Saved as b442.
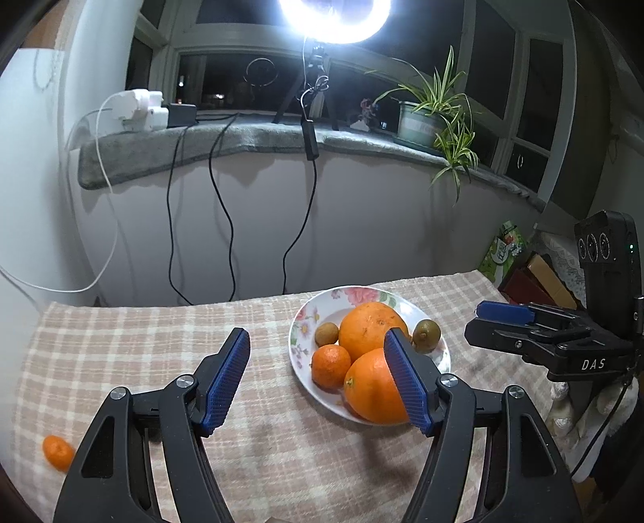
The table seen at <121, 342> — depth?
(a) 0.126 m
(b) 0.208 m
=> b
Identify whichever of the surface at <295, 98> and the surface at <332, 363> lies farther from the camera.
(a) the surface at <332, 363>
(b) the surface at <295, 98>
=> b
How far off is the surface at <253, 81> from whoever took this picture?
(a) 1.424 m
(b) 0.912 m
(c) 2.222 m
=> b
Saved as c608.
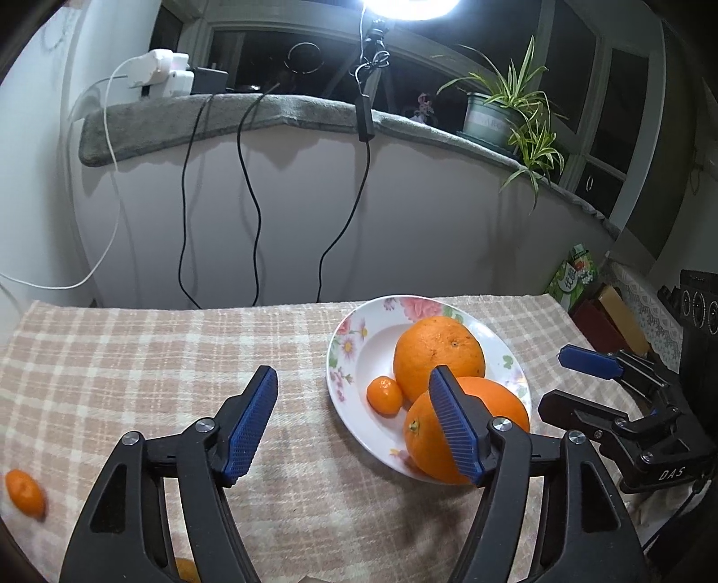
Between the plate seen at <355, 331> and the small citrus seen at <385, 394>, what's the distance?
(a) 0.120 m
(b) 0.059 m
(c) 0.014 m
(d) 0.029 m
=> b
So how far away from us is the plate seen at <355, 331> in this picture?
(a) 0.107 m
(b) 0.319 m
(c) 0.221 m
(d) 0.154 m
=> c
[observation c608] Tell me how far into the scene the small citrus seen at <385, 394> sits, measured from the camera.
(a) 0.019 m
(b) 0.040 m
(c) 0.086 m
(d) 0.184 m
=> d
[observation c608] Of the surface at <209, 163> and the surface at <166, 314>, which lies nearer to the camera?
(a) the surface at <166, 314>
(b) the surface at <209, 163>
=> a
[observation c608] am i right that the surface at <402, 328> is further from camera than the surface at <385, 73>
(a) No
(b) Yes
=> a
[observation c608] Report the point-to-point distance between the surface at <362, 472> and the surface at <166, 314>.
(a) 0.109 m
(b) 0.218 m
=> b
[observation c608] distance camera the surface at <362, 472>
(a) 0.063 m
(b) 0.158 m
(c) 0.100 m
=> b
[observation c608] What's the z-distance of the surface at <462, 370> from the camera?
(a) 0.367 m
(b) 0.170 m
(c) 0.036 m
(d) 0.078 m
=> b
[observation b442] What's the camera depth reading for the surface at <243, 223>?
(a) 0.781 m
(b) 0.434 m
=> b
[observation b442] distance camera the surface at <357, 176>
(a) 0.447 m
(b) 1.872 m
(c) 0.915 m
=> a
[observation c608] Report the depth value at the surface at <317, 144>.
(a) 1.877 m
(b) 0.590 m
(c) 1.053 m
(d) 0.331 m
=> d
